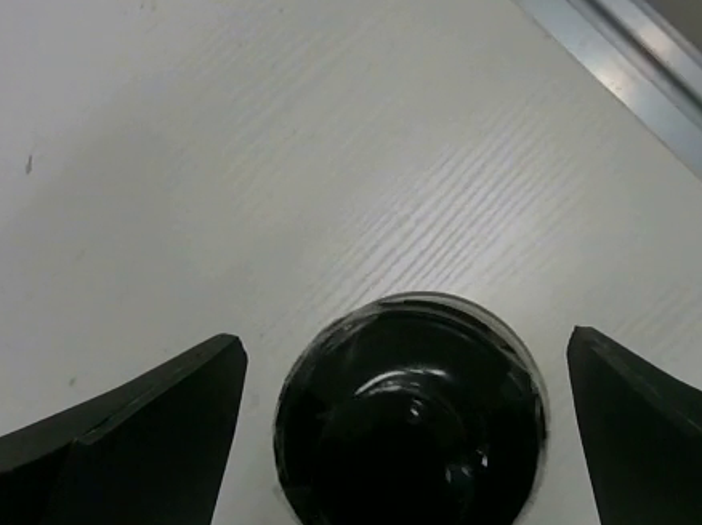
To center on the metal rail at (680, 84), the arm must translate right.
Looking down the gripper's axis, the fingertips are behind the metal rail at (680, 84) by 5.1 inches.
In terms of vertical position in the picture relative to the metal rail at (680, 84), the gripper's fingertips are further down.
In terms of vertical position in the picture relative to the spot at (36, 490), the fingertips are further up.
